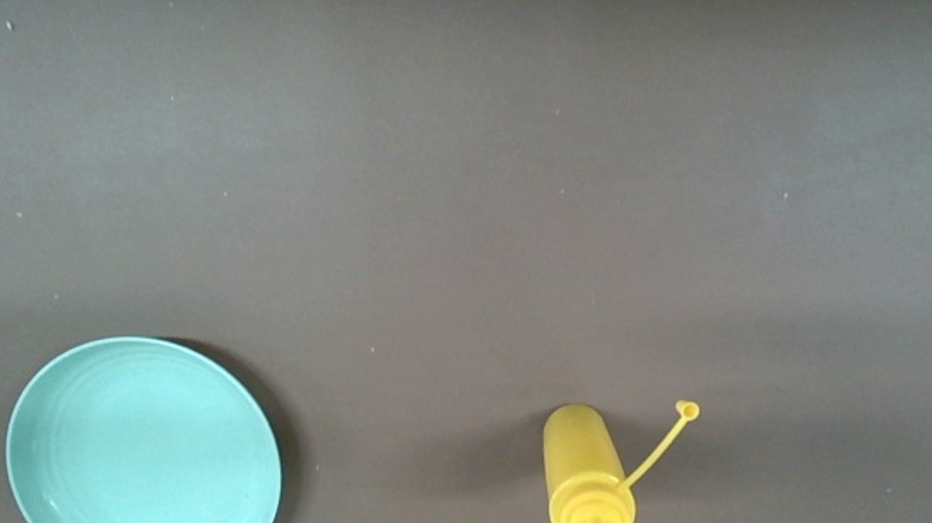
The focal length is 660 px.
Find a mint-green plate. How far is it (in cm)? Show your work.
Pixel: (144, 455)
Edges: (7, 464), (279, 464)
Span in the image = 279 - 7 = 272 px
Real span ≈ 19.7 cm
Distance from the camera = focal length · real span / span in the image = 660 · 19.7 / 272 = 47.8 cm
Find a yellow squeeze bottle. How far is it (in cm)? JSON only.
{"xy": [592, 503], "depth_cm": 35.4}
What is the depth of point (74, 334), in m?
0.483
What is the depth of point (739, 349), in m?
0.487
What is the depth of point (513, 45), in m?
0.446
